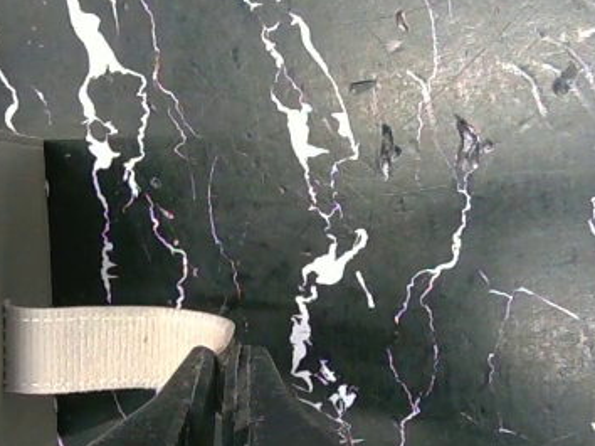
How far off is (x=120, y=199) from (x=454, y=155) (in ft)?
0.34

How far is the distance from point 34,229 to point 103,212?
2.2 centimetres

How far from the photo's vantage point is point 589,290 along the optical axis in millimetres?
177

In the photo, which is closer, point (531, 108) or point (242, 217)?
point (531, 108)

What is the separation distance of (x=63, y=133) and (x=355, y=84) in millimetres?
95

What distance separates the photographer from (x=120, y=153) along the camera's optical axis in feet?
0.68

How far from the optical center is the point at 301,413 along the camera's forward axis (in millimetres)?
98

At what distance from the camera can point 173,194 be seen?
20.4cm

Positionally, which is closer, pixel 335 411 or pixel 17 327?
pixel 17 327

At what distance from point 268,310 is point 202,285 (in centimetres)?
2.2

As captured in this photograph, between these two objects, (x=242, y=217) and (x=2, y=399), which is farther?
(x=242, y=217)

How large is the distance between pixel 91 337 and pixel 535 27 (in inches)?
5.49

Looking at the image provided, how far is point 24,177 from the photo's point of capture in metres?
0.20

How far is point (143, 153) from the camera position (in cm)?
20.6

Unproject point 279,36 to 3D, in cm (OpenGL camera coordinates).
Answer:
(-0.5, 5.2, -19.2)

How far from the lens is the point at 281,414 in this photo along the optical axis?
0.316 ft

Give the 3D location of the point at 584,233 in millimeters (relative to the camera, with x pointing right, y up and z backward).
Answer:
(74, -3, -176)

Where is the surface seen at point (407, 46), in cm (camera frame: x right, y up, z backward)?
(2.9, 4.7, -18.3)

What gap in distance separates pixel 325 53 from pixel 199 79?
3.8 cm

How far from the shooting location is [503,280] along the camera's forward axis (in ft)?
0.60

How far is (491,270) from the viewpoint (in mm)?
183
